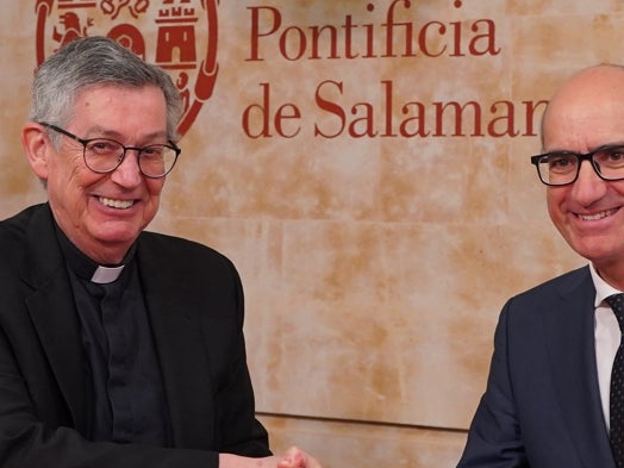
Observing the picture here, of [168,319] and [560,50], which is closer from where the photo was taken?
[168,319]

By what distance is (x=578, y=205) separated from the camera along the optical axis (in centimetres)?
261

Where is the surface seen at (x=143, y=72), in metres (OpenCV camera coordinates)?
(-0.31, -0.29, 2.77)

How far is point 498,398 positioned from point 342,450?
163 cm

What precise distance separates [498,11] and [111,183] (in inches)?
70.2

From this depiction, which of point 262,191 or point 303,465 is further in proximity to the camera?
point 262,191

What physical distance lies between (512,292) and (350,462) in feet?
2.28

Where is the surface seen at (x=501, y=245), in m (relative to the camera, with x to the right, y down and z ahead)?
(0.52, 0.03, 4.22)

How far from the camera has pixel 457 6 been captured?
4265 millimetres

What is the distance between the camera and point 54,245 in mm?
2856

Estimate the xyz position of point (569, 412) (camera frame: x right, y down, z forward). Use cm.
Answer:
(45, 31, 270)

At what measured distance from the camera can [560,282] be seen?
9.46ft

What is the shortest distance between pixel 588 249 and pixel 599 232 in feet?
0.12

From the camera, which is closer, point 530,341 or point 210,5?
point 530,341

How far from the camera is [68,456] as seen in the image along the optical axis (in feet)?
8.16

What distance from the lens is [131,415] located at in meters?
2.85

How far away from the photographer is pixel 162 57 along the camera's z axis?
4.67m

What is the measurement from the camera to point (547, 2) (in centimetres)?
415

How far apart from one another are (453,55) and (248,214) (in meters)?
0.78

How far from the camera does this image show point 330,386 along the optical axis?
4443mm

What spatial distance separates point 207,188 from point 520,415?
2000mm
